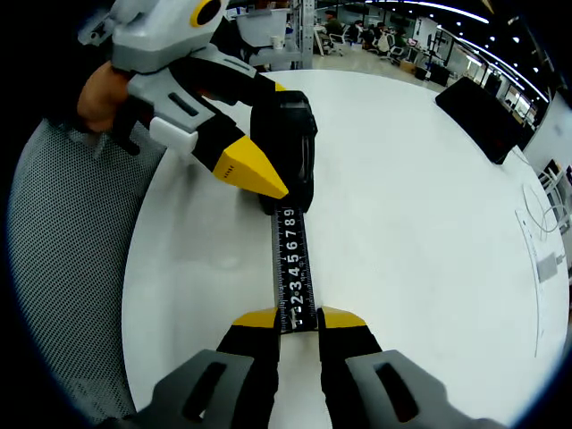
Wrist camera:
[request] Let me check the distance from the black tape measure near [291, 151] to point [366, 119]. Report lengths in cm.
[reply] About 19.8 centimeters.
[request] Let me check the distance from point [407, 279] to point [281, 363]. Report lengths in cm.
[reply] About 11.8 centimeters.
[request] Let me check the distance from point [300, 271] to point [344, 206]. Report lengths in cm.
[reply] About 7.4 centimeters.
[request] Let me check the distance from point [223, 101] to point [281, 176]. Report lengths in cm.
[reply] About 10.5 centimeters.
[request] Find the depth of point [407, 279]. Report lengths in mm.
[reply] About 131 millimeters.
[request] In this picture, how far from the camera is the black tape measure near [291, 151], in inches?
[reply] About 4.6 inches.
